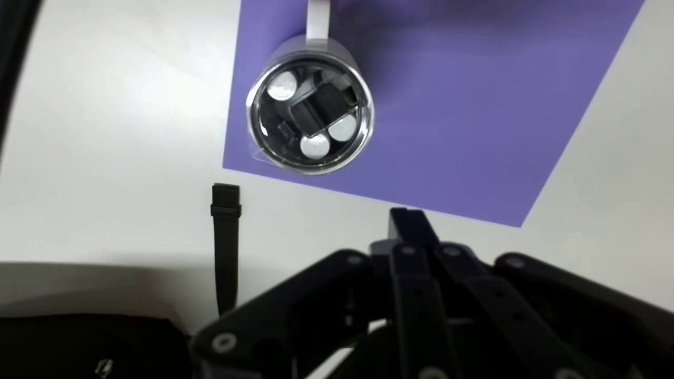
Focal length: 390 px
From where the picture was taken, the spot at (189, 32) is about 322 millimetres away.
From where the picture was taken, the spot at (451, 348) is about 77 millimetres away.
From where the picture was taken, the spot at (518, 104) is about 365 millimetres away.
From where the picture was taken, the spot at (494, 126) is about 374 millimetres away.
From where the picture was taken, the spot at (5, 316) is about 463 millimetres away.
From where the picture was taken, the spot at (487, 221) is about 427 millimetres away.
